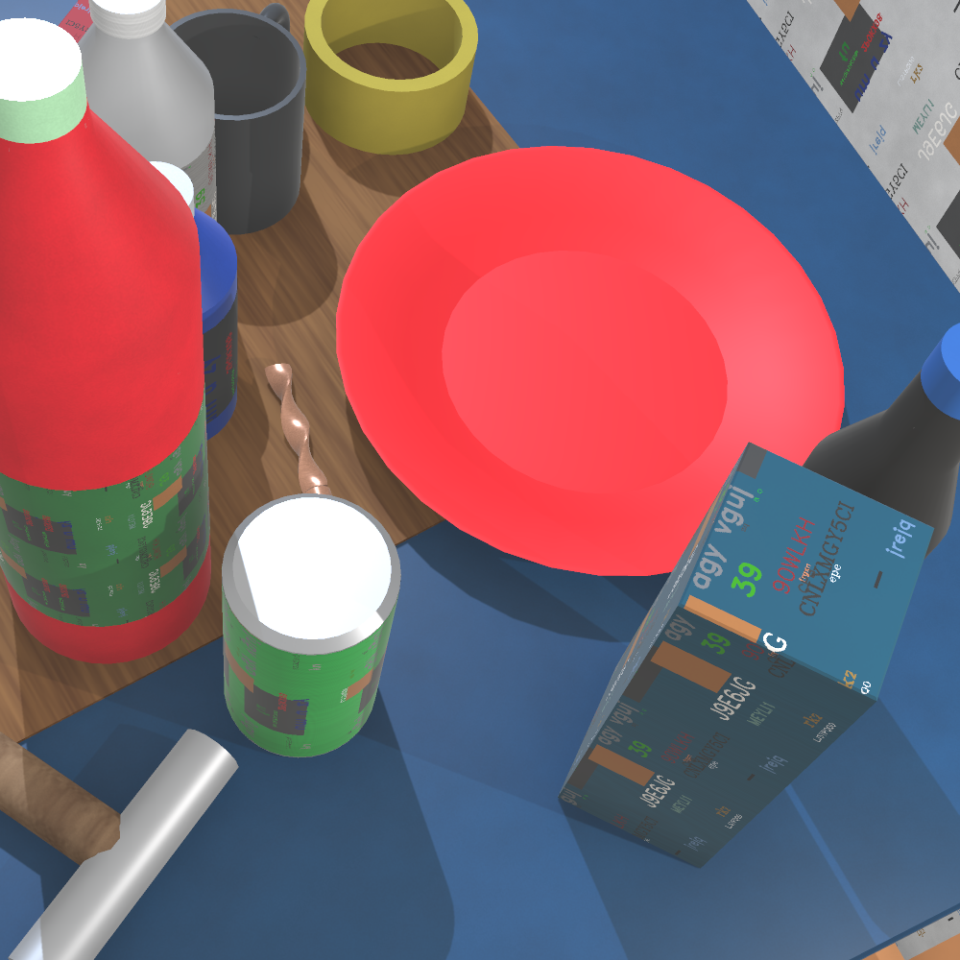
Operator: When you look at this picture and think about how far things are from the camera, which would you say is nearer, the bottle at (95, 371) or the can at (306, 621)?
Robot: the bottle
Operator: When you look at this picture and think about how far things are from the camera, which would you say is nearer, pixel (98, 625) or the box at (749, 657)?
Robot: the box at (749, 657)
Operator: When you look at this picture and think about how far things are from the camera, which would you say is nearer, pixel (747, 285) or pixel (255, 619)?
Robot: pixel (255, 619)
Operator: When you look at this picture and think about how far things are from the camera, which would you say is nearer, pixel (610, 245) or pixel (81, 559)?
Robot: pixel (81, 559)
